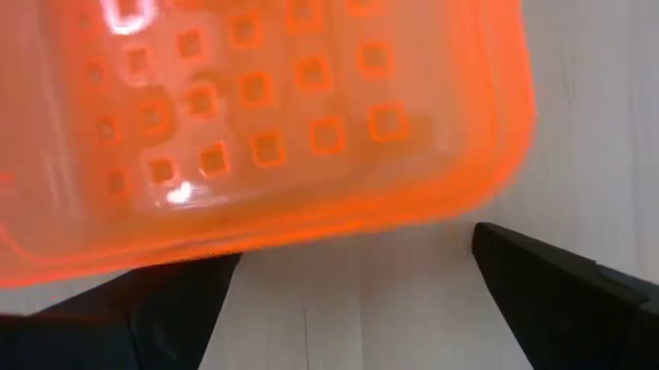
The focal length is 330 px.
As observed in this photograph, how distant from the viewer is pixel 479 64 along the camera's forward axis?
0.351 ft

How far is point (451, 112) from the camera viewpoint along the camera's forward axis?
107 millimetres

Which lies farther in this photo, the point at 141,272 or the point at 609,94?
the point at 609,94

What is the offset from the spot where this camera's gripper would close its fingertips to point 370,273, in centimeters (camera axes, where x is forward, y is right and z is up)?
(-0.1, 0.3, -1.0)

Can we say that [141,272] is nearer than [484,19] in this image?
Yes

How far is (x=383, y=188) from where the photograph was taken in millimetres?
109

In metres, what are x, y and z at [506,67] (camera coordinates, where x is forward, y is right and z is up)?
(0.107, 0.057, 0.038)

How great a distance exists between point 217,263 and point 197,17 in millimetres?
75

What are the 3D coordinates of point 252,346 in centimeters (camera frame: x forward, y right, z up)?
(10.7, -2.4, -5.2)

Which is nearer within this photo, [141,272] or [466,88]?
[141,272]

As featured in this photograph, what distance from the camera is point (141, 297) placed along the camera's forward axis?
63 mm

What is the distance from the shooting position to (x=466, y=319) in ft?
0.35

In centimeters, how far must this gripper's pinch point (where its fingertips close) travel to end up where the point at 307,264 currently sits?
1.9

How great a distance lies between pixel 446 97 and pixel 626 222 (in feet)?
0.23

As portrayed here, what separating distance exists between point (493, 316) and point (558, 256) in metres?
0.04

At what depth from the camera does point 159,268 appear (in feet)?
0.25

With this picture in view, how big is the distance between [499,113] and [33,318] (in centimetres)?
12.0

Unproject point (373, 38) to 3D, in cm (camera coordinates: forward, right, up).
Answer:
(10.5, 1.4, 4.6)

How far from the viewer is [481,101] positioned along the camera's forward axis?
0.11 m

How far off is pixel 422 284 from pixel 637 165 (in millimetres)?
79

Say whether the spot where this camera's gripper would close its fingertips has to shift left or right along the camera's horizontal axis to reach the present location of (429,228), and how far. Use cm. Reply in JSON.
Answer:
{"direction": "right", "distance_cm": 2.2}

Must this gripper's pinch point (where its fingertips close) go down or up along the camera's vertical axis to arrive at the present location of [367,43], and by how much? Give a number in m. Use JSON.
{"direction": "up", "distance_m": 0.063}

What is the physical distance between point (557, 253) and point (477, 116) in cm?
4.7

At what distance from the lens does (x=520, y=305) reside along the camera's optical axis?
0.287 ft

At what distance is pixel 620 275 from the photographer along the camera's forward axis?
7.1 cm
